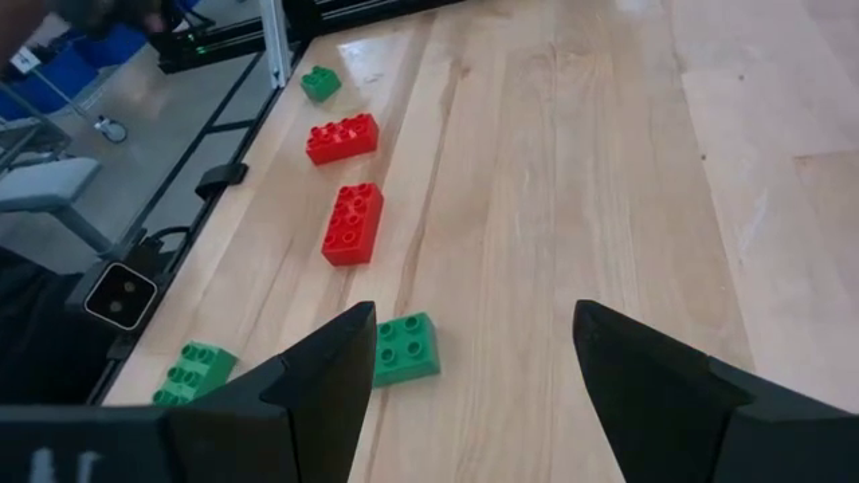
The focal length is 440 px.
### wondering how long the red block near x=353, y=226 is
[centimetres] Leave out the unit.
6.5

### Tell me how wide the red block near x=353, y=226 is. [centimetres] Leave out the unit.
3.5

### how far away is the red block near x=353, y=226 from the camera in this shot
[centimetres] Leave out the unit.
31.6

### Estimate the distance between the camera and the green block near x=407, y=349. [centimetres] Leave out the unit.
24.2

